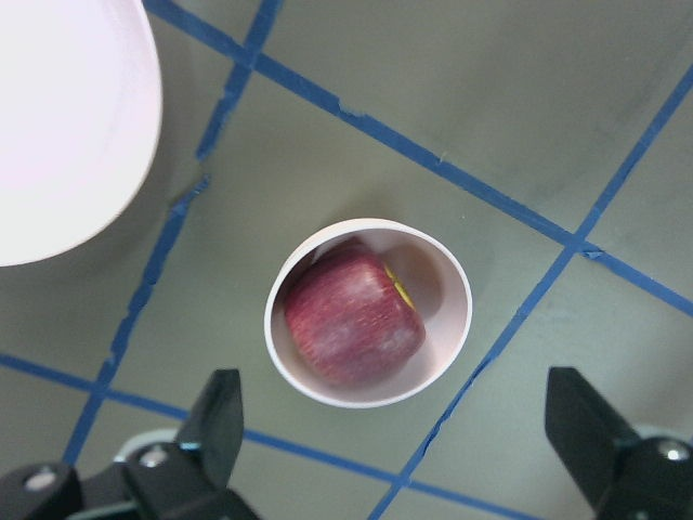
distance from fingertips to the bowl at x=431, y=275 = 165 millimeters.
